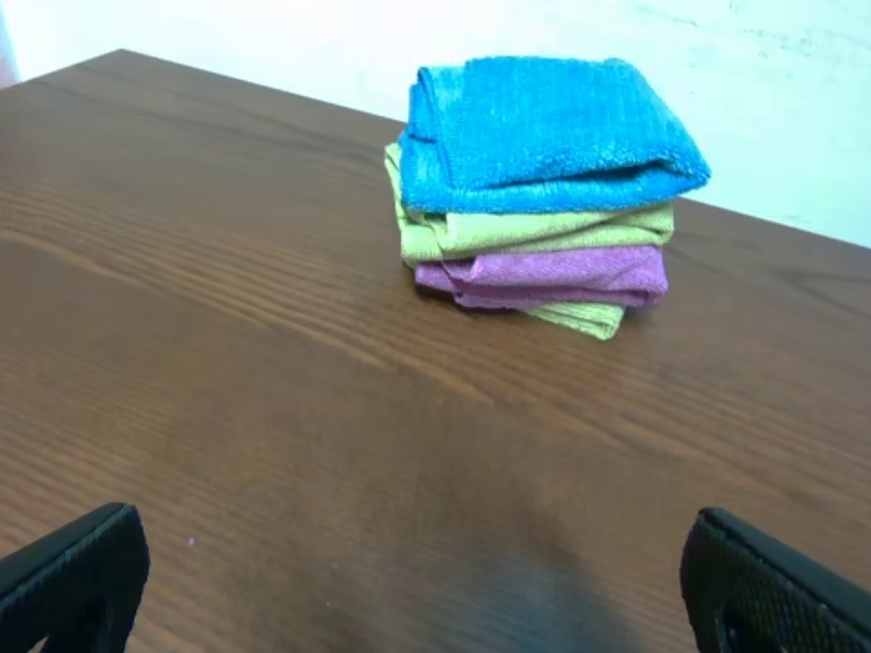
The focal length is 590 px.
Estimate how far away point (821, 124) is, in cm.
53.3
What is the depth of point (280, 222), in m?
0.443
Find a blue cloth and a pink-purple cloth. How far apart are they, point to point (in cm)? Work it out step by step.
Blue cloth: at (539, 135), depth: about 32.3 cm
Pink-purple cloth: at (612, 274), depth: about 34.6 cm
Offset across the image: about 8.9 cm
Depth offset = 34.6 - 32.3 = 2.3 cm
Distance = sqrt(offset across the image^2 + depth offset^2) = sqrt(8.9^2 + 2.3^2) = 9.2 cm
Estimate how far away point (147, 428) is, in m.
0.286
